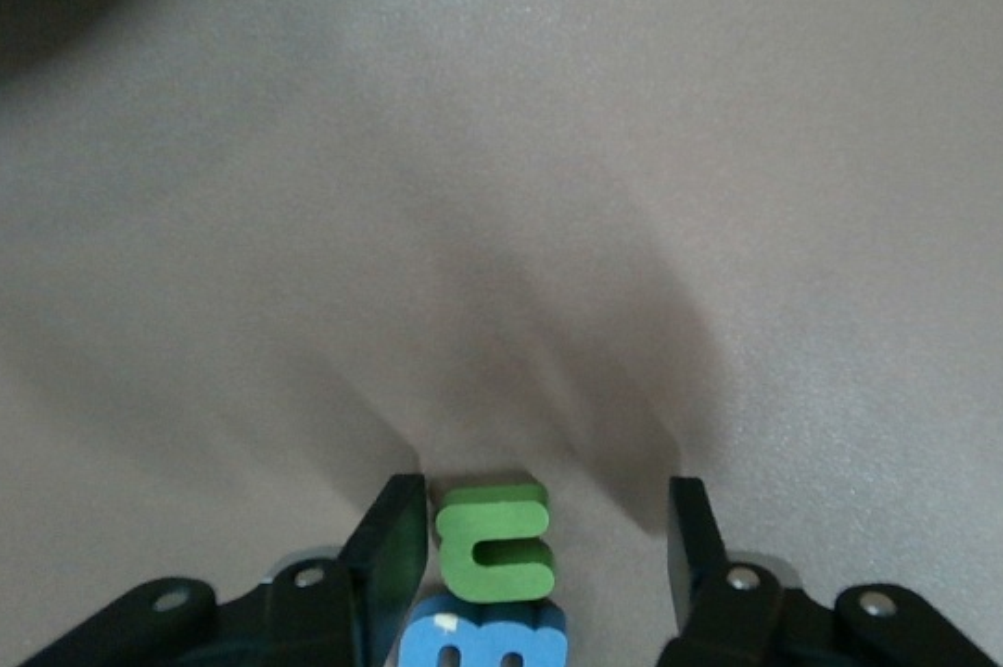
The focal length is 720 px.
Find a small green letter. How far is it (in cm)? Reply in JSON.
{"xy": [495, 560], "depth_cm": 15.7}
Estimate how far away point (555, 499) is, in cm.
15.9
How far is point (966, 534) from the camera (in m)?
0.163
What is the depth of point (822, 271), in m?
0.153
